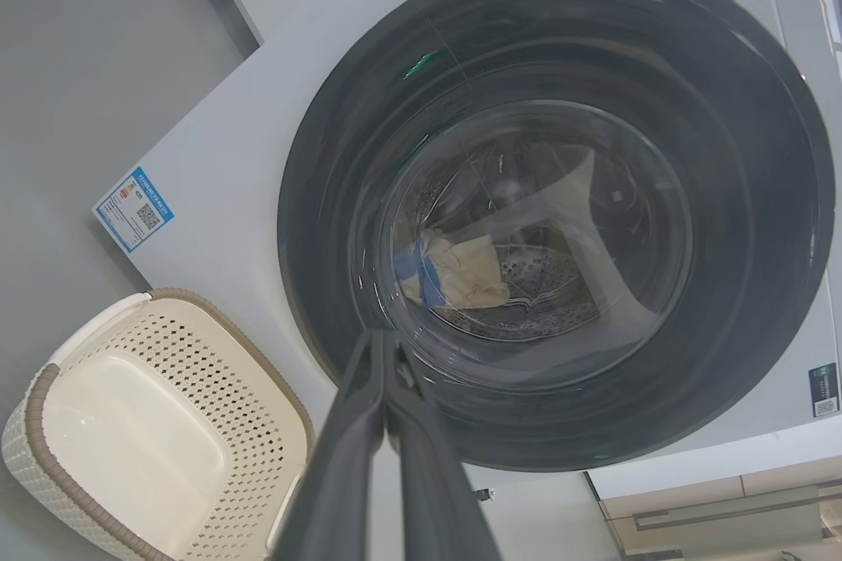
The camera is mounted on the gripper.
In the real world, how wide is the blue label sticker?
a. 56 millimetres
b. 27 millimetres
a
What's the distance from my viewpoint to the drum?
a. 228 millimetres
b. 146 millimetres
c. 94 millimetres
d. 354 millimetres
d
how far is it the drum to the blue label sticker
a. 405 millimetres
b. 275 millimetres
c. 595 millimetres
a
